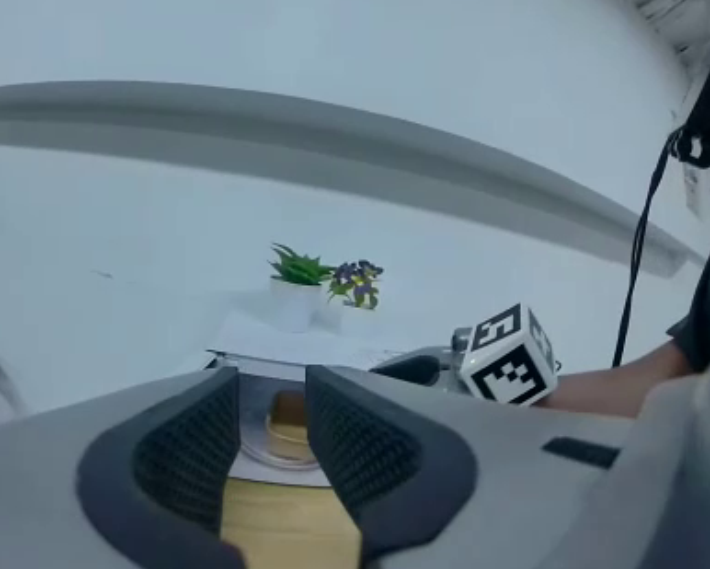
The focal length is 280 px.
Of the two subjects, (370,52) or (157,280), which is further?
(157,280)

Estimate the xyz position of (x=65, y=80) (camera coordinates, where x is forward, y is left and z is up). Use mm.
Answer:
(319, 686, 491)

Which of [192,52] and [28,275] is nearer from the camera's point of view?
[192,52]

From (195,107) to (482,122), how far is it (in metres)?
0.74

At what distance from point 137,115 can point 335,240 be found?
26.57 inches

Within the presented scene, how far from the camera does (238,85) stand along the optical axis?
459 millimetres

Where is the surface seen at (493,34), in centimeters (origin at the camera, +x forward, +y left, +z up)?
(62.7, -47.0, 70.3)

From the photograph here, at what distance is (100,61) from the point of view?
1.127 ft

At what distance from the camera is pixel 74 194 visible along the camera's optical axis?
0.49 meters

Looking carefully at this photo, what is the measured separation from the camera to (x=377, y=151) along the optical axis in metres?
0.73

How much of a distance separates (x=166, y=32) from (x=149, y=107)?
21.9 cm

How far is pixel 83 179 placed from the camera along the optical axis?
49.8 centimetres

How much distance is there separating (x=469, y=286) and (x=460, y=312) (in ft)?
0.27

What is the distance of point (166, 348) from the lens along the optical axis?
63.5 centimetres

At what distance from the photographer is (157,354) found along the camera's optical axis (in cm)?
63.0

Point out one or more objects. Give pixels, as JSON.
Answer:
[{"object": "container", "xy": [286, 420]}]

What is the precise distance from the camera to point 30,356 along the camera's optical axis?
1.659ft
